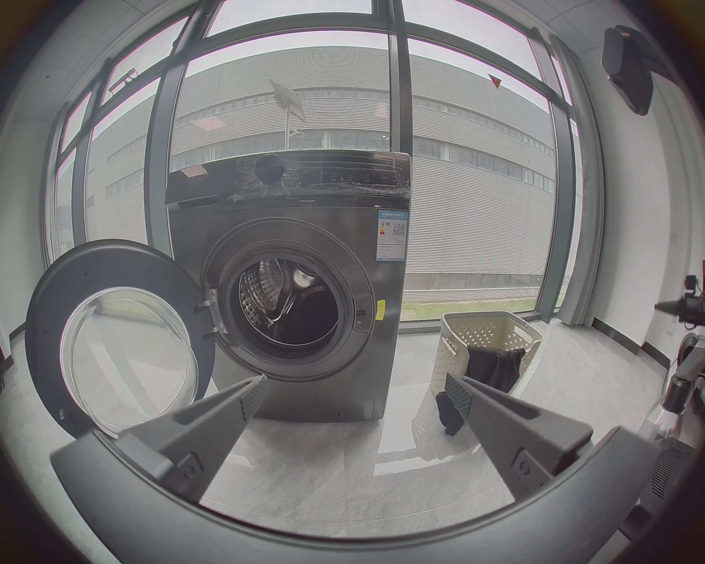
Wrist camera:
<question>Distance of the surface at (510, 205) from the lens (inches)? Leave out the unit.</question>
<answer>39.6</answer>
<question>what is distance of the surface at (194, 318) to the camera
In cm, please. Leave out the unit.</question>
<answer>36.6</answer>
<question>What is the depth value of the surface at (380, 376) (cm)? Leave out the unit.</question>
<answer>53.1</answer>
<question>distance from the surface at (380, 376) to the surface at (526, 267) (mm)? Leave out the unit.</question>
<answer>1480</answer>
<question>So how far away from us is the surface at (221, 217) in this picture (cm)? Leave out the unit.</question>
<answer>36.4</answer>
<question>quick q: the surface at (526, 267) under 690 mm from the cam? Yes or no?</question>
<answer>no</answer>
